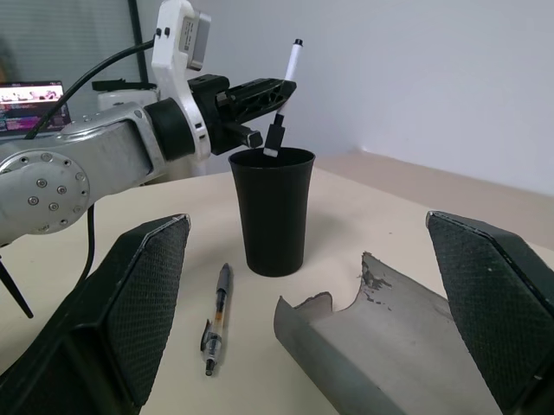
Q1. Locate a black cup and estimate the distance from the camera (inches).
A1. x=273, y=207, 12.0 inches

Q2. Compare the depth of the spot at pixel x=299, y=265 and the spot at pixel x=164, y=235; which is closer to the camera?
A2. The spot at pixel x=164, y=235

